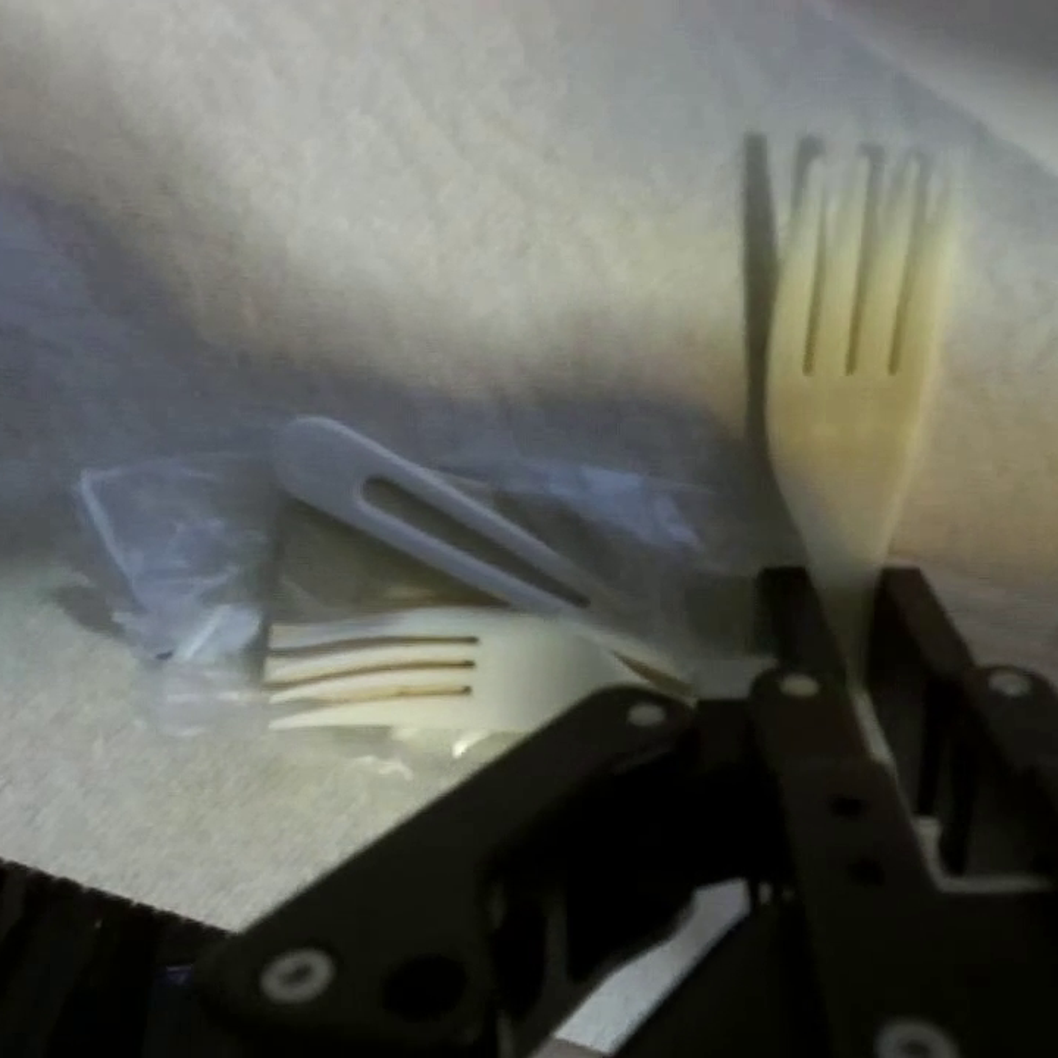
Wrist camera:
the white plastic fork near (444,666) overall length - 2.0 inches
the white plastic fork near (444,666) z distance from camera - 5.9 inches
